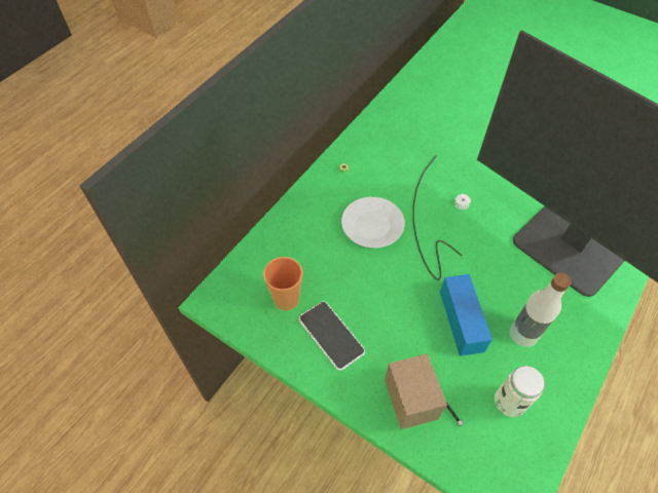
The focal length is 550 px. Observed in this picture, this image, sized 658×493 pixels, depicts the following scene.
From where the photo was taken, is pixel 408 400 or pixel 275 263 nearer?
pixel 408 400

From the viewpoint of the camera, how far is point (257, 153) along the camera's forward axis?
1.379 metres

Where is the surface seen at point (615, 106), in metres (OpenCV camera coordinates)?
(0.514, -0.252, 0.993)

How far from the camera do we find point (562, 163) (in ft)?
3.797

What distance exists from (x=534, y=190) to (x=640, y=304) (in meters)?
1.201

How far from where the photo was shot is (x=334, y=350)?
1.151m

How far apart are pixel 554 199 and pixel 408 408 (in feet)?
1.920

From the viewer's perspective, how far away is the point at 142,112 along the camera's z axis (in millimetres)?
2715

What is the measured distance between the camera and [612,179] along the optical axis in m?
1.089

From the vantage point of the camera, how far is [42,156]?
8.377ft

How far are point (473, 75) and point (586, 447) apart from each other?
1.274m

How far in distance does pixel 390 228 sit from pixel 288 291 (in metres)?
0.338

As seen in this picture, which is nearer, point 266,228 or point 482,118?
point 266,228

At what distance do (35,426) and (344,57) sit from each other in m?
1.582

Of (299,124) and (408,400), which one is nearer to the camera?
(408,400)

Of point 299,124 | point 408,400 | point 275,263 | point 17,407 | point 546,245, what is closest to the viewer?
point 408,400

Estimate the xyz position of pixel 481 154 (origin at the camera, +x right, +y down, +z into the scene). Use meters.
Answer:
(0.365, -0.220, 1.323)

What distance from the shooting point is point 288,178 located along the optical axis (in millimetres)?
1596

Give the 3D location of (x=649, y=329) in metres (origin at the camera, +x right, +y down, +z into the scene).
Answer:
(1.209, 0.312, 2.087)

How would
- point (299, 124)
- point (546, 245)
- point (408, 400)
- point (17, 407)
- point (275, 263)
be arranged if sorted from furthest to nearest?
point (17, 407) → point (299, 124) → point (546, 245) → point (275, 263) → point (408, 400)

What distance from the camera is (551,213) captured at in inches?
53.07

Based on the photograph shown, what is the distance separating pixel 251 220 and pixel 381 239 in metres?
0.410

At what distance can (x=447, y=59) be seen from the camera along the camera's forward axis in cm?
168.0
